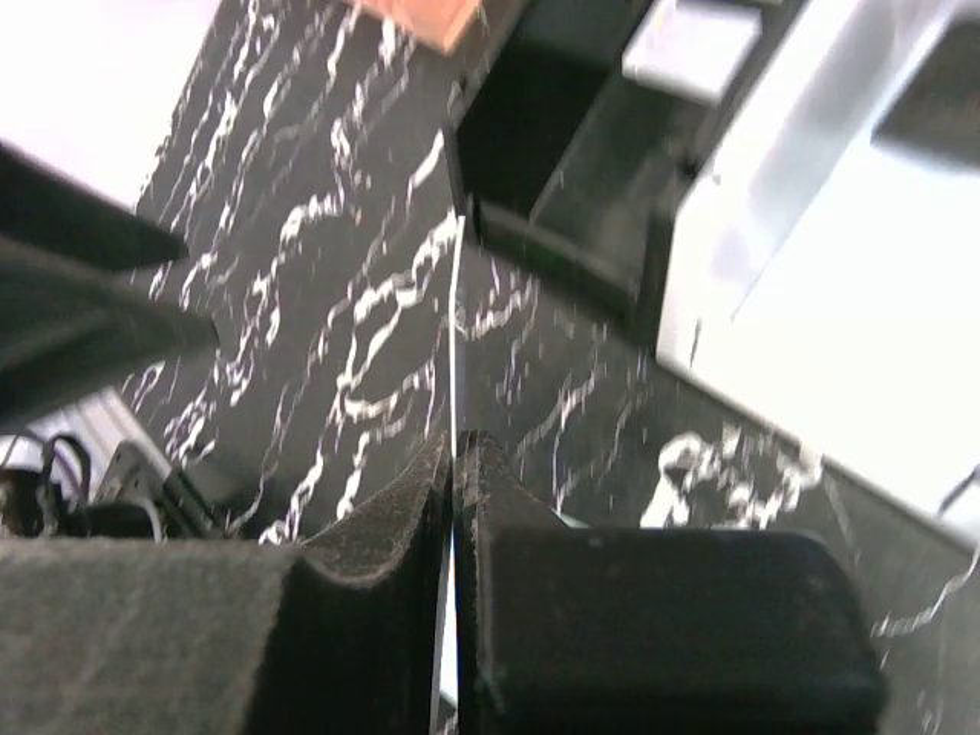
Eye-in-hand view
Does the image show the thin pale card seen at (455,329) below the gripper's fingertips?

No.

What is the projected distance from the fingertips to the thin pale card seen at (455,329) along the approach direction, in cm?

Approximately 15.0 cm.

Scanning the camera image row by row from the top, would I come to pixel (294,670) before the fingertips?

No.

